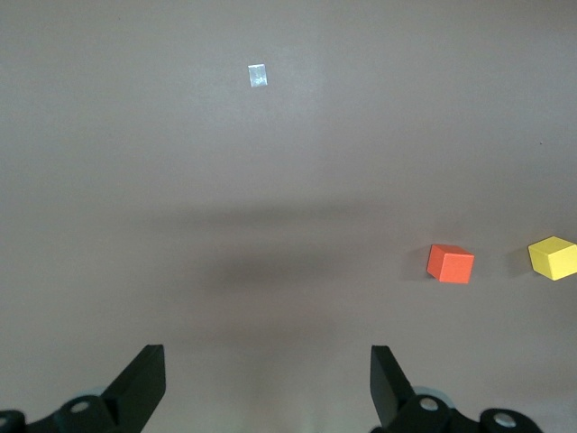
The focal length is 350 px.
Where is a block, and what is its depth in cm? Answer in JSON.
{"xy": [554, 254], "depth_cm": 56.6}
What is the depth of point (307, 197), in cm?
55.8
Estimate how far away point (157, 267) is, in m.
0.568
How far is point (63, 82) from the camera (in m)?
0.495
